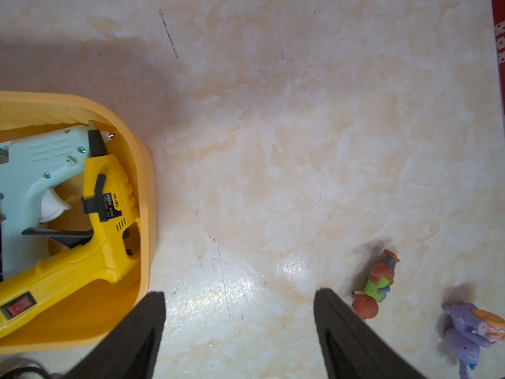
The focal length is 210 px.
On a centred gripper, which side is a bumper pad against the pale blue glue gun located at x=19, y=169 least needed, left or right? right
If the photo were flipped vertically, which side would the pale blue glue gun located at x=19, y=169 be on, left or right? left
